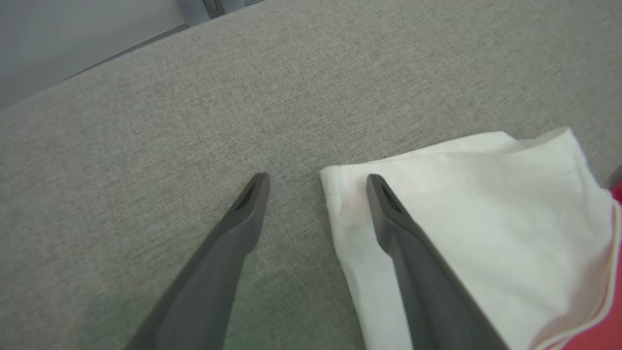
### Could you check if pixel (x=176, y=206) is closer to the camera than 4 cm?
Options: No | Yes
No

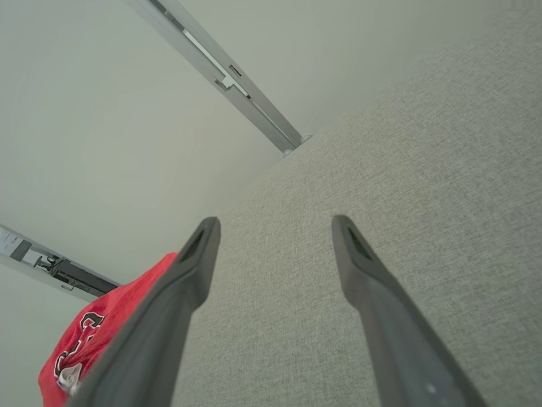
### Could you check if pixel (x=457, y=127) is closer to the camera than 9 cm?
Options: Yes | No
No

